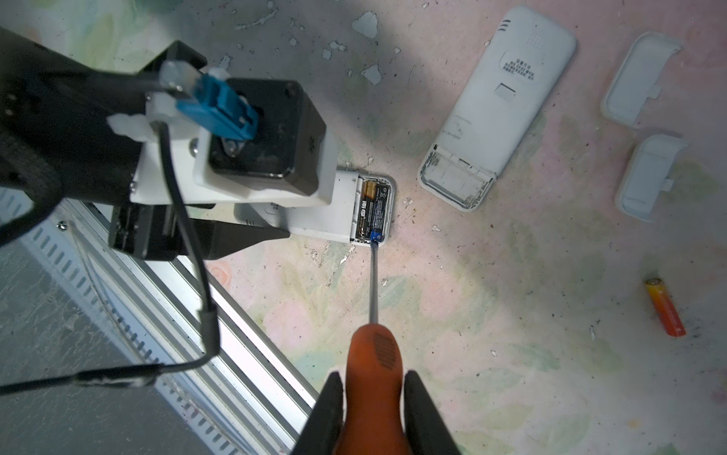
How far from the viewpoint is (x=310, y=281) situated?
23.7cm

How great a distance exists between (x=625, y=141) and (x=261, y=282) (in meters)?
0.318

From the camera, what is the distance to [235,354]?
257 millimetres

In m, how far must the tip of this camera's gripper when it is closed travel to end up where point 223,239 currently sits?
0.112

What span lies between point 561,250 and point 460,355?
0.117 meters

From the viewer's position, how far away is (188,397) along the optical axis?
0.877 feet

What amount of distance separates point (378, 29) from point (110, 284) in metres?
0.346

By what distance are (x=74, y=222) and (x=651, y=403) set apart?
0.558 m

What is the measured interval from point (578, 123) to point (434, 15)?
13.4 centimetres

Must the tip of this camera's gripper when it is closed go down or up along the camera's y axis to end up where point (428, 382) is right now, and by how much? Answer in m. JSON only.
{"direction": "down", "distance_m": 0.072}

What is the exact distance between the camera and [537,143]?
0.199m

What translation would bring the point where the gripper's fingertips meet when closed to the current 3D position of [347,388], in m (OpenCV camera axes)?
(-0.006, -0.005, -0.012)

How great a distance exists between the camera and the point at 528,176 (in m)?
0.203

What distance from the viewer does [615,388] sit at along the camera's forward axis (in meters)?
0.213

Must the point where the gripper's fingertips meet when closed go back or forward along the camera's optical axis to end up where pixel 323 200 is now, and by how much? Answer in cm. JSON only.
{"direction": "forward", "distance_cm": 2.0}

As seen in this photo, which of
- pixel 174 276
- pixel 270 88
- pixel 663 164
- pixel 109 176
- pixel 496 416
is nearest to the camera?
pixel 270 88

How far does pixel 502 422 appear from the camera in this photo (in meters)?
0.229

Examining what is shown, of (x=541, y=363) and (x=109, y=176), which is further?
(x=541, y=363)

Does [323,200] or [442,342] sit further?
[442,342]

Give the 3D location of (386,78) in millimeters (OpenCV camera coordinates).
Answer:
(14, -121, 208)

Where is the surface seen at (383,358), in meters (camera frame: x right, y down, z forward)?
(0.005, 0.037, 0.085)

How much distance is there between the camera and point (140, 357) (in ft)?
0.884

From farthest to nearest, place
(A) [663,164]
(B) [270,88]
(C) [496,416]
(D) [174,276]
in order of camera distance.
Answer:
(D) [174,276] → (C) [496,416] → (A) [663,164] → (B) [270,88]

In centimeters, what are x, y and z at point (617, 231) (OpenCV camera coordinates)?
(19.3, -0.5, 19.9)

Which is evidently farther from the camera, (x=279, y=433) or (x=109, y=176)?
(x=279, y=433)

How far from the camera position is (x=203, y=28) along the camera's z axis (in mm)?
222

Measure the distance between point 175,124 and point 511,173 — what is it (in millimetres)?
214
